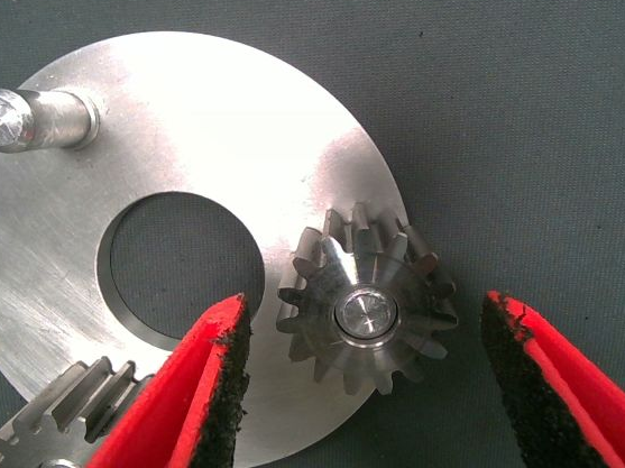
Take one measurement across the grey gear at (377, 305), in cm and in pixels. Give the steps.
True size ≈ 3.7 cm
Endpoints: (285, 271), (440, 329)
Size in the image = √((440 − 285)² + (329 − 271)²) = 165 px
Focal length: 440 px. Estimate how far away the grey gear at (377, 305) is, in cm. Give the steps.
Depth = focal length × true size / size in the image = 440 × 3.7 / 165 = 9.9 cm
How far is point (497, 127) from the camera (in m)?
0.121
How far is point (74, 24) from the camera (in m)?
0.118
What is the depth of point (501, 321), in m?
0.085
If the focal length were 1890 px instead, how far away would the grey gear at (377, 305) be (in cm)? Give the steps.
Depth = focal length × true size / size in the image = 1890 × 3.7 / 165 = 42.4 cm
